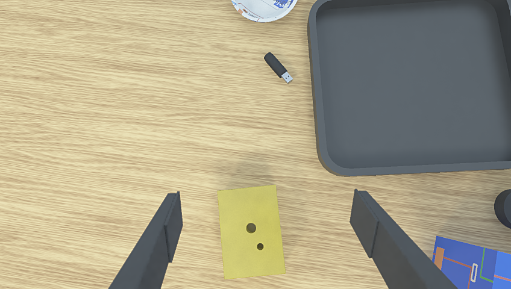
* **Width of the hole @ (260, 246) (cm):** 0.7
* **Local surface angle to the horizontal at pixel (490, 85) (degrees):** 0
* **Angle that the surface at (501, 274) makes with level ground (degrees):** 0
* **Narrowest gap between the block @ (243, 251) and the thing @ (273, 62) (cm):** 12.2
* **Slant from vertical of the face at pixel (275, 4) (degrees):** 90
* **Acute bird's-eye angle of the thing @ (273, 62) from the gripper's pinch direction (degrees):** 53
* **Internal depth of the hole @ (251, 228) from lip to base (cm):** 1.2
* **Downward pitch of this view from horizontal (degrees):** 80
